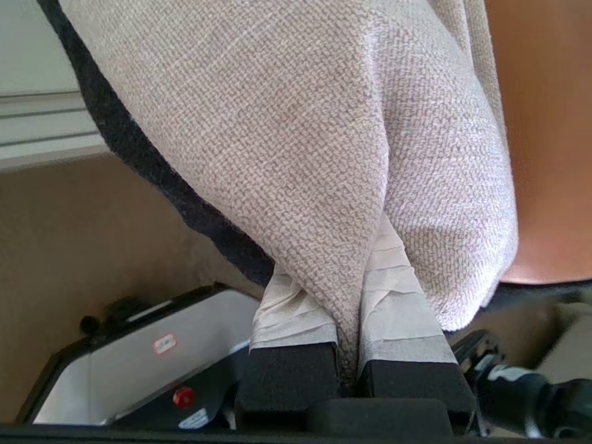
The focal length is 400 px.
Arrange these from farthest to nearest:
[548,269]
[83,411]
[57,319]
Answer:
[57,319], [83,411], [548,269]

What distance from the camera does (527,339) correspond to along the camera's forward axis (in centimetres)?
190.9

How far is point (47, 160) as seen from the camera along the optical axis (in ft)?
2.143

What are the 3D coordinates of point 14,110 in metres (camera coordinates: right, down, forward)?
(-0.437, -0.173, 0.624)

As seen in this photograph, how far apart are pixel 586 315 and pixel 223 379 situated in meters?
2.078

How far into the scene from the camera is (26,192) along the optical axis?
2.228 feet

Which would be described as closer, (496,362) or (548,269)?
(548,269)

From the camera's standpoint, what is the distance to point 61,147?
667 mm

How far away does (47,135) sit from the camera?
2.147ft

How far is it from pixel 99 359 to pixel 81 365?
2.1 centimetres

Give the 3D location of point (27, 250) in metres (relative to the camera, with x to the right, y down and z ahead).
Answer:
(-0.451, 0.047, 0.672)

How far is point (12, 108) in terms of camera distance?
62.3 centimetres

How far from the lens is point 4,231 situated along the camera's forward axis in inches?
25.73

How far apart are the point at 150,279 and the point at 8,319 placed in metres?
0.237

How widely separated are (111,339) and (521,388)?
54.7 centimetres

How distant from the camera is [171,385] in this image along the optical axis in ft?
1.881

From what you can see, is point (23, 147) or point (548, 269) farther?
point (23, 147)

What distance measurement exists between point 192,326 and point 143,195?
337 mm

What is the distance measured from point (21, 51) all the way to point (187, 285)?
49.8 cm

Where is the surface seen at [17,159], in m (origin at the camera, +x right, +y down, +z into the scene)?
(-0.434, -0.098, 0.626)

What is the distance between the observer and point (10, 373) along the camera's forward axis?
2.103 ft

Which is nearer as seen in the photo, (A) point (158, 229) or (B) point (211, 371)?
(B) point (211, 371)

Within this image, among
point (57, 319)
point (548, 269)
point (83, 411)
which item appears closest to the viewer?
point (548, 269)
